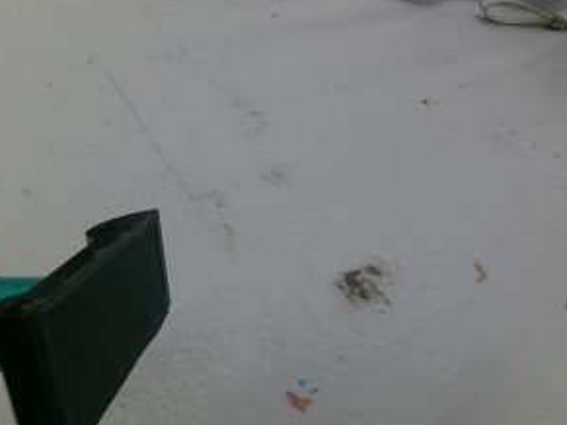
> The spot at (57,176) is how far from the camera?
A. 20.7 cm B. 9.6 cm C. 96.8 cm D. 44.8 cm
A
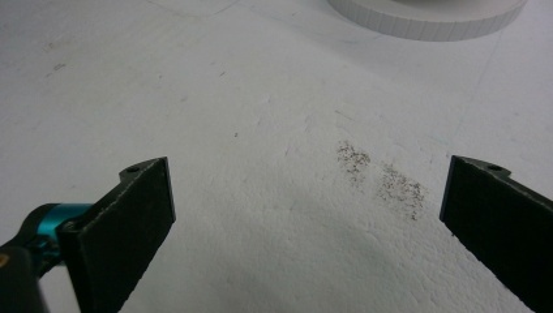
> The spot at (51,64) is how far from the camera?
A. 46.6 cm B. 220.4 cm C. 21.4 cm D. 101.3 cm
C
